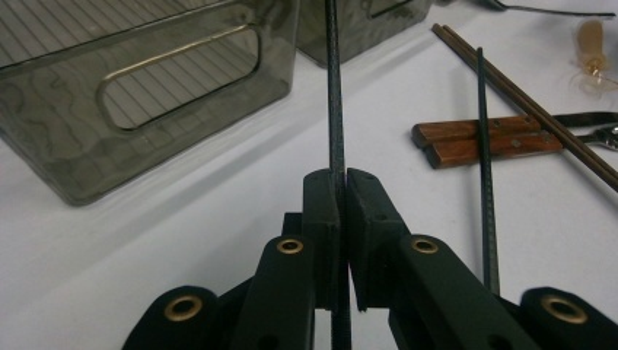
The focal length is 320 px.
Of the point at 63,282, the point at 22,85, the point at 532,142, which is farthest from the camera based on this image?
the point at 532,142

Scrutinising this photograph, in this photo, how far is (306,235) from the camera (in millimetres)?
77

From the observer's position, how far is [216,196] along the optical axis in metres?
0.170

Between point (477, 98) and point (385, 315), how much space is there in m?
0.195

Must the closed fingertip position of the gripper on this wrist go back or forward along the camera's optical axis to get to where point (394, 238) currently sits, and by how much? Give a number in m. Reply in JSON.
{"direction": "back", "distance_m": 0.037}

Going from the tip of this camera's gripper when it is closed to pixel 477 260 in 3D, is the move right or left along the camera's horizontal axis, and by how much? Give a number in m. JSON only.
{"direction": "right", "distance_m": 0.079}

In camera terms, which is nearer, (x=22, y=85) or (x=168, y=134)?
(x=22, y=85)

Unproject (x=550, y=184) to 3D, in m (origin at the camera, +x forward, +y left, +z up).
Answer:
(0.205, -0.157, -0.006)

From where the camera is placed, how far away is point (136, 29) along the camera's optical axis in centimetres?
11.9

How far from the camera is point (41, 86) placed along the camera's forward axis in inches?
4.26

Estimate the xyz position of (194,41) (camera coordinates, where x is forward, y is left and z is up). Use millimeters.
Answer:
(141, 51, 59)

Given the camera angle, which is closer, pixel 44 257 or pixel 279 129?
pixel 44 257

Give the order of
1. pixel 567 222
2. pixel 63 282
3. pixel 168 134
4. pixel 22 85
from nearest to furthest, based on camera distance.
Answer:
pixel 22 85 < pixel 63 282 < pixel 168 134 < pixel 567 222

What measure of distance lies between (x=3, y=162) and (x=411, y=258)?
210 millimetres

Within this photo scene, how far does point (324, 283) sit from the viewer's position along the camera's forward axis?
77mm

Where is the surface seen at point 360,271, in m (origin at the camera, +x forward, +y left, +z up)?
(0.079, -0.013, -0.024)

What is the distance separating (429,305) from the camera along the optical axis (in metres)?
0.056

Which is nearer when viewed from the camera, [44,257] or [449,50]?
[44,257]

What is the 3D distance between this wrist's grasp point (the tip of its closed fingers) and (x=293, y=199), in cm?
6.5

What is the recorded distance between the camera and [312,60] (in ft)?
0.830

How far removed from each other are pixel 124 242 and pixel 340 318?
11.7 centimetres

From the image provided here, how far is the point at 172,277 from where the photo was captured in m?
0.143

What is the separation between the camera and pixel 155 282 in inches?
5.55

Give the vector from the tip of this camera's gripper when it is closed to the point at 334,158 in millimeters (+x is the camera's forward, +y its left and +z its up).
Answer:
(-6, 1, 13)

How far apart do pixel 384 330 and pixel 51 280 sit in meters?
0.145

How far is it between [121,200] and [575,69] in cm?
38.7

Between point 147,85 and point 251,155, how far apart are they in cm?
8.6
